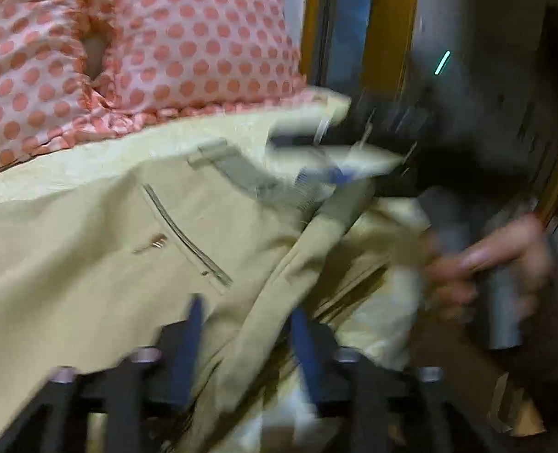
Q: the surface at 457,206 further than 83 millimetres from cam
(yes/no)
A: Yes.
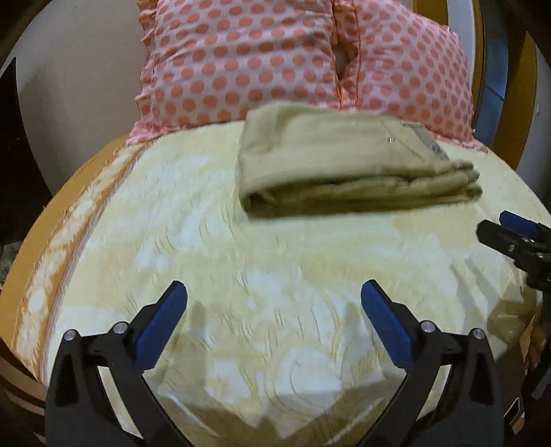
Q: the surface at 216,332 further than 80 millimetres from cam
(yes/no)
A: Yes.
